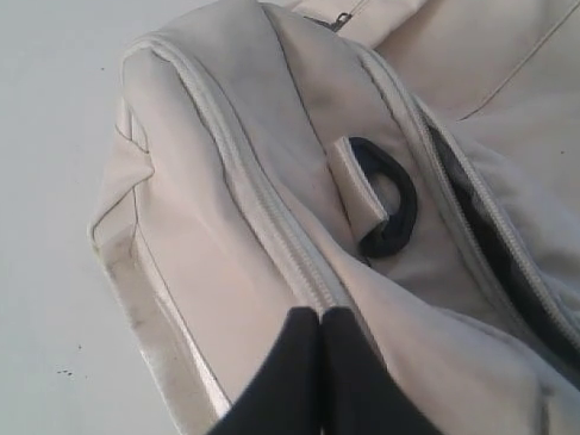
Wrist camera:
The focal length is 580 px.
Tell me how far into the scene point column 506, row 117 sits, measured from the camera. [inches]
Looks like 15 in.
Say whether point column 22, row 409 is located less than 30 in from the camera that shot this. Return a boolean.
True
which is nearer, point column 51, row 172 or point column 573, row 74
It's point column 573, row 74.
